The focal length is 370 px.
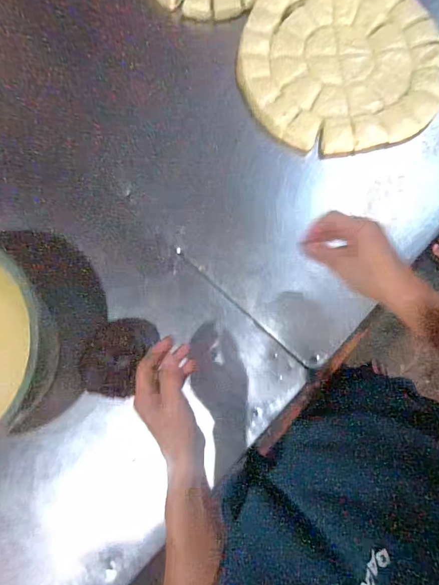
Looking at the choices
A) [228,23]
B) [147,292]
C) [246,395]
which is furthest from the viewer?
[228,23]

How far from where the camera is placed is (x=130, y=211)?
601mm

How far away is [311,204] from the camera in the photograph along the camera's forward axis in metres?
0.572

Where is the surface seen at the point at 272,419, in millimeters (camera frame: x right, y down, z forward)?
(75, 182, 512)

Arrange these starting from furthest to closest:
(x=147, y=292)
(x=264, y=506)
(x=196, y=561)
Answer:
(x=147, y=292), (x=264, y=506), (x=196, y=561)

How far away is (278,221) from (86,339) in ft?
1.101

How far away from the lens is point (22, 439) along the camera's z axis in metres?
0.532

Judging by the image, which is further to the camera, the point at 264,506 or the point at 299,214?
the point at 299,214

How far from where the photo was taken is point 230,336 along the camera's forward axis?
21.31 inches

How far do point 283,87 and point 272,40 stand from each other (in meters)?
0.082

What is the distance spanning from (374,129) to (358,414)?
1.360 ft

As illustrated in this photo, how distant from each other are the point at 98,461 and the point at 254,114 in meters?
0.572

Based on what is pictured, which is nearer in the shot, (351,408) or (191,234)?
(351,408)

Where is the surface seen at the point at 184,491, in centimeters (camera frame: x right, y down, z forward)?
(-3.7, 21.3, 38.3)

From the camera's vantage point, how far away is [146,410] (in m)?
0.395

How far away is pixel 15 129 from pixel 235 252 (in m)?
0.366

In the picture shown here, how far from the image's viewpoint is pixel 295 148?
23.26 inches

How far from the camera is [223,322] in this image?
545 millimetres

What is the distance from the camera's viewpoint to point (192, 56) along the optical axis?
2.127 ft

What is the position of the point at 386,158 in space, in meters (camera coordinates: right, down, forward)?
(0.250, -0.198, 0.566)

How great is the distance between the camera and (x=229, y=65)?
63.3cm

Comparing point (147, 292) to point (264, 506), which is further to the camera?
point (147, 292)

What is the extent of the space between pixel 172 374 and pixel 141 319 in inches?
7.67
